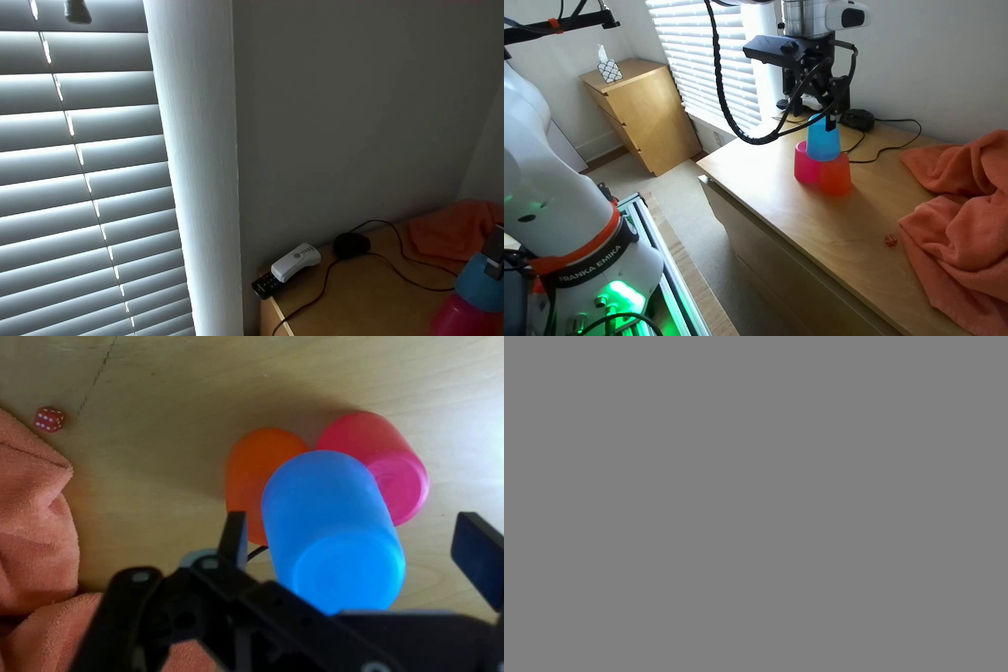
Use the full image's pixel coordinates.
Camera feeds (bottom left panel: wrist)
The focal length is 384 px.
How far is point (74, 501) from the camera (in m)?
0.334
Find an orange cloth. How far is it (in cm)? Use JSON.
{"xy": [6, 504], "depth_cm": 28.9}
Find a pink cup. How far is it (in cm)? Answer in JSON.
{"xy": [401, 475], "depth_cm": 24.0}
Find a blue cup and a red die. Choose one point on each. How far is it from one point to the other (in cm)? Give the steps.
Blue cup: pixel (336, 525), depth ≈ 16.4 cm
Red die: pixel (49, 419), depth ≈ 29.5 cm
Offset in the image plane ≈ 21.1 cm
Depth offset = 29.5 - 16.4 = 13.1 cm
Straight-line distance = √(offset in the image plane² + depth offset²) = √(21.1² + 13.1²) = 24.8 cm
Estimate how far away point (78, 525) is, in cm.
34.2
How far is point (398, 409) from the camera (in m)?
0.311
